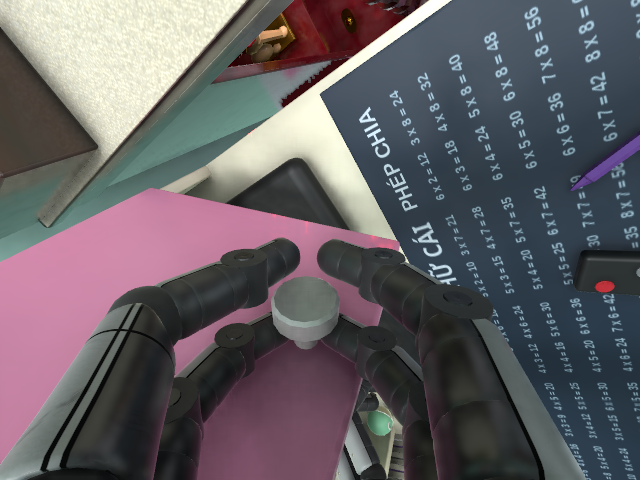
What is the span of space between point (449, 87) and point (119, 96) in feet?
0.893

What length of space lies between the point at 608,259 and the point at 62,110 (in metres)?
0.504

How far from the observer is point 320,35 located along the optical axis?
714 millimetres

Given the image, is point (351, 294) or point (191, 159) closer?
point (351, 294)

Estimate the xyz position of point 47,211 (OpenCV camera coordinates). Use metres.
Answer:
(-0.338, -0.035, 0.367)

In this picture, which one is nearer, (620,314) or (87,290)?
(87,290)

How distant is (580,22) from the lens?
21.0 centimetres

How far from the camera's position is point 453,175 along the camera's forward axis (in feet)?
0.972

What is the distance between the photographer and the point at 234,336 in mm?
119

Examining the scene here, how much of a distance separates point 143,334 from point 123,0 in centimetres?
23.0

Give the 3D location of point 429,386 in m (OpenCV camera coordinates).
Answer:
(0.022, 0.030, 0.060)

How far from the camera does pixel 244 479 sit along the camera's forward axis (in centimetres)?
10.0

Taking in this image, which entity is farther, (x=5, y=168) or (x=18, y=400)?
(x=5, y=168)

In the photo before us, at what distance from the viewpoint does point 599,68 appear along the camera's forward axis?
219 millimetres

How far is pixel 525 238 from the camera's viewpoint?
11.95 inches

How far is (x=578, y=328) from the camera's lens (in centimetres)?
33.5

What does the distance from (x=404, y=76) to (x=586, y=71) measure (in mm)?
133

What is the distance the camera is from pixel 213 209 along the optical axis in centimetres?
25.1

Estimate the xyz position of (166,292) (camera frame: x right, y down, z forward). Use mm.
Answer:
(-42, 14, 80)

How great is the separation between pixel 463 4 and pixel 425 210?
17.9cm

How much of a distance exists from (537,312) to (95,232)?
447 mm

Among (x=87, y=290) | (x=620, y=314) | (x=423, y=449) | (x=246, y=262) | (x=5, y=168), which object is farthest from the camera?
(x=620, y=314)

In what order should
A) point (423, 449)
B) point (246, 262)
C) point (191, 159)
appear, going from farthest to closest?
point (191, 159)
point (246, 262)
point (423, 449)
